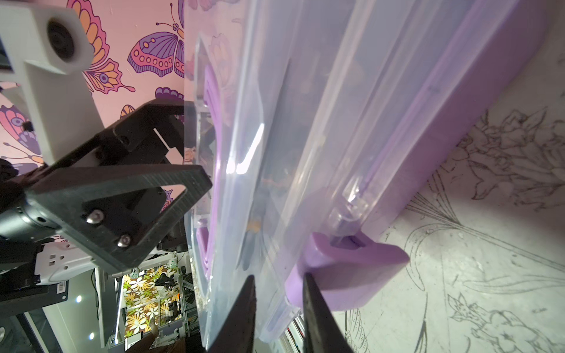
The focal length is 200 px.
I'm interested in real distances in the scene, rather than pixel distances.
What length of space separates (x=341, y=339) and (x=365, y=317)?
0.15 metres

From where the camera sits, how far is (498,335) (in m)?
0.10

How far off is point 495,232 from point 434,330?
0.07 m

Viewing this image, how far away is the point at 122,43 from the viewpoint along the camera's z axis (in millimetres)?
498

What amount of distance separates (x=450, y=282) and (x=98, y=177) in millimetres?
209

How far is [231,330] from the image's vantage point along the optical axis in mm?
63

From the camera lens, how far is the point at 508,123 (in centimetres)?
9.7

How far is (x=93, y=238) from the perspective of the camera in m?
0.11

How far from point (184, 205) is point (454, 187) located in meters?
0.16

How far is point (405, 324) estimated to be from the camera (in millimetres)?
148

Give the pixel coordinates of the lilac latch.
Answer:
[352, 265]

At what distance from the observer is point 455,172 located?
116 millimetres

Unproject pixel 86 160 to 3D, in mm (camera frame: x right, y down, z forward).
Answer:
(-132, -8, 137)

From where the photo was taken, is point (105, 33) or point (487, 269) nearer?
point (487, 269)

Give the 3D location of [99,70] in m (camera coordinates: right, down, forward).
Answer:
(-0.446, -0.241, 0.497)

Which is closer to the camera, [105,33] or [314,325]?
[314,325]

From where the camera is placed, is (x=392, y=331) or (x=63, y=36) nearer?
(x=63, y=36)

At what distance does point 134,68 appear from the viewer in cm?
52.6
